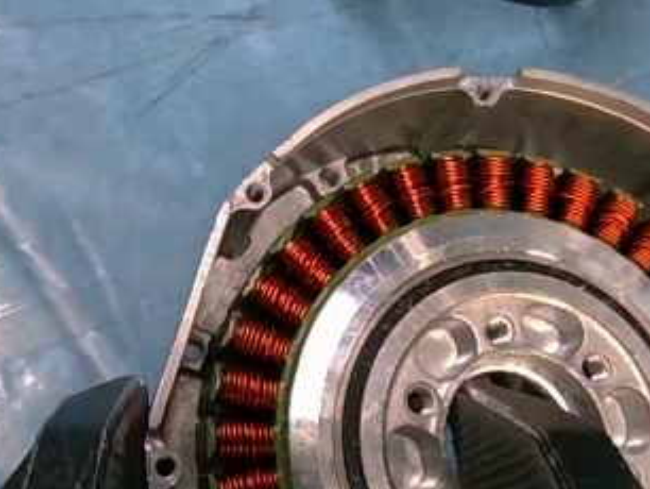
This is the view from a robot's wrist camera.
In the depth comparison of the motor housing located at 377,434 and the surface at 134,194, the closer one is the motor housing located at 377,434.
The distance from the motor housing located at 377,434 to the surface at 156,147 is 2.4 inches.
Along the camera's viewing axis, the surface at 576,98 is 5.0 inches out.
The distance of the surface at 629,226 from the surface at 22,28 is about 4.0 inches.
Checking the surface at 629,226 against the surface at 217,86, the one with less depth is the surface at 629,226.
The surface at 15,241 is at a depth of 4.9 inches.
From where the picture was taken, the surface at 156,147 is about 5.5 inches away.
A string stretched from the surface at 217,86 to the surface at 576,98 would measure 2.3 inches.
